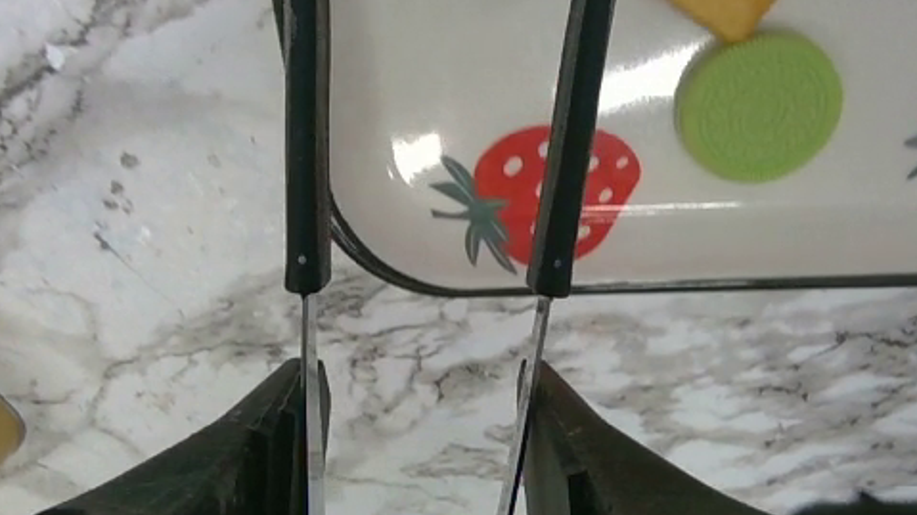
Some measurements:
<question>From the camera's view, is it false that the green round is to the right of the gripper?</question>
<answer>no</answer>
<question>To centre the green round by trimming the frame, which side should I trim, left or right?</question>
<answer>left</answer>
